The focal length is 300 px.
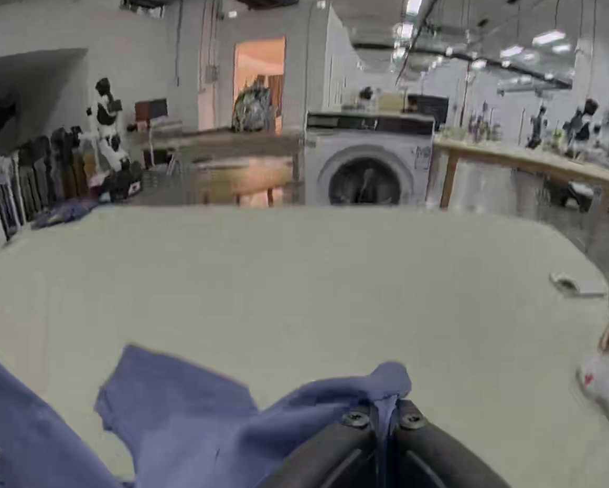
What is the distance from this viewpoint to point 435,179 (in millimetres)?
1318

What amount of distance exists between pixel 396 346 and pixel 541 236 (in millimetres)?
670

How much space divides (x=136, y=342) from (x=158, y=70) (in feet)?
20.903

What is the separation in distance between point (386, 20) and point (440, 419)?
7577mm

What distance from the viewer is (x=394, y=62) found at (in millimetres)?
5907

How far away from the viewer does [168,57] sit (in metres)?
5.035

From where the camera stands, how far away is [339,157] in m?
1.350

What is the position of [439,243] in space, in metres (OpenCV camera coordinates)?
(0.322, -0.005, 0.664)

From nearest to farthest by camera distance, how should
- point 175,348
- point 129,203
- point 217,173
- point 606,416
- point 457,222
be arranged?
point 606,416
point 175,348
point 457,222
point 217,173
point 129,203

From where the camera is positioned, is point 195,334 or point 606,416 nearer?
point 606,416

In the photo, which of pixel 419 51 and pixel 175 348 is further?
pixel 419 51

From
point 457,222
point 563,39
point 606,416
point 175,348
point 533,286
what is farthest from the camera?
point 563,39

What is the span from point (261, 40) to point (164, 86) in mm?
2135

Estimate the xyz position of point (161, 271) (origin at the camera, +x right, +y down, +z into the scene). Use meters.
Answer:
(-0.315, 0.052, 0.616)

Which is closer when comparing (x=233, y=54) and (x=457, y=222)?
(x=457, y=222)

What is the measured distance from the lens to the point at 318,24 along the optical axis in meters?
5.045

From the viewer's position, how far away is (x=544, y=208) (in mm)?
3090

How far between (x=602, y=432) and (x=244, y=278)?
0.627 m

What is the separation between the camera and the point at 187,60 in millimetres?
5127

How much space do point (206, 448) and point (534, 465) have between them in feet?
1.138

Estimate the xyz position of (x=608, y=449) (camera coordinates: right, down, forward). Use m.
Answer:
(0.333, 0.239, 0.153)

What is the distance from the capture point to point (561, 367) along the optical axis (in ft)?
0.937

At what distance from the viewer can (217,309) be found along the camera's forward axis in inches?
19.23
